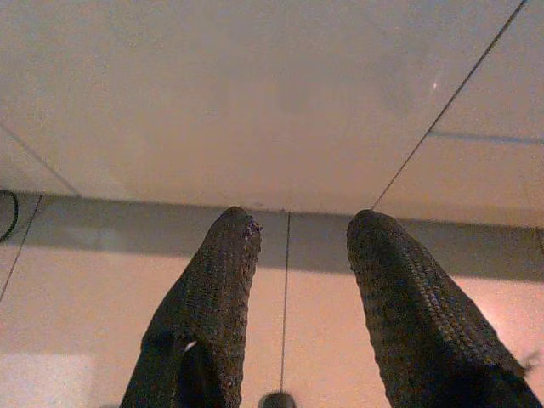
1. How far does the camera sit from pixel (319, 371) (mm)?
The camera is 650 mm from pixel (319, 371).
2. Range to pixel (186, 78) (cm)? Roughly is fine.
Roughly 38 cm.
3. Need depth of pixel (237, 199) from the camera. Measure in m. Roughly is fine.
About 0.70 m from the camera.
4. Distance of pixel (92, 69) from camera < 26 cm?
No.
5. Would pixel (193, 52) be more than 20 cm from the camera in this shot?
Yes.
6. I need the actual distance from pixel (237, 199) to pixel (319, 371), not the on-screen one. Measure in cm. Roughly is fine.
I get 37 cm.
